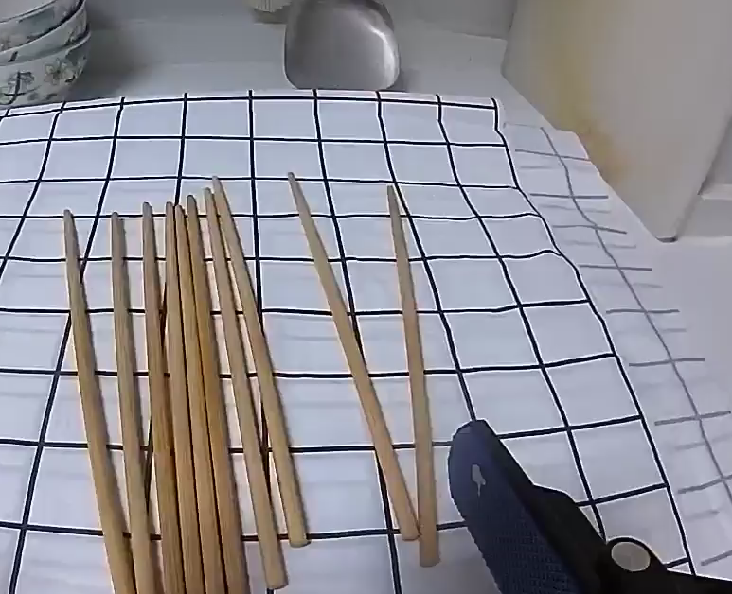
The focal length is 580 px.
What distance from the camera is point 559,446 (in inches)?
10.05

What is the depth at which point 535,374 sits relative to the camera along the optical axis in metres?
0.28

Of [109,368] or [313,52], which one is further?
[313,52]

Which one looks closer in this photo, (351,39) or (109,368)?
(109,368)

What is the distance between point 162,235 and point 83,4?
21.9 cm

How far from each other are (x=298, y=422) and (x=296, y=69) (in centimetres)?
30.0

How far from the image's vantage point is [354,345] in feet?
0.91

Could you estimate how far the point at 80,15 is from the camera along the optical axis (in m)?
0.37

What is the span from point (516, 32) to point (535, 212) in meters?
0.26

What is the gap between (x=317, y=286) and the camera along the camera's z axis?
0.998 ft

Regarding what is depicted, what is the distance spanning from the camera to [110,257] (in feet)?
0.96

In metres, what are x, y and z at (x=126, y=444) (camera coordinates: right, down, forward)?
(-0.094, 0.061, 0.216)

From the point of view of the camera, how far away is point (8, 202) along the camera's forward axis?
312 mm

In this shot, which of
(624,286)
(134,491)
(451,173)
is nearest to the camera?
(134,491)

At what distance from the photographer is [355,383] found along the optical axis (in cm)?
26.5

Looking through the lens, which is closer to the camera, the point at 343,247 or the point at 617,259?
the point at 343,247

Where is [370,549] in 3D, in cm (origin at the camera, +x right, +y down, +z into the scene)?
(0.6, 9.5, 20.9)

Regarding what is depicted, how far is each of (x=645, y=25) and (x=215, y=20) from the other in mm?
368

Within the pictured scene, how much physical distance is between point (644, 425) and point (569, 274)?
0.338 feet

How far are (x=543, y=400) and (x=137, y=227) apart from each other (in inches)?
9.43

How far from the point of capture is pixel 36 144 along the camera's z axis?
34.7 cm

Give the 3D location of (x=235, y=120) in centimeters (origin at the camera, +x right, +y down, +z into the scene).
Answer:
(-8.8, -12.4, 38.9)

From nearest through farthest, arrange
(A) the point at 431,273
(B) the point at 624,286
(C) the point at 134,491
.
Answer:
(C) the point at 134,491
(A) the point at 431,273
(B) the point at 624,286
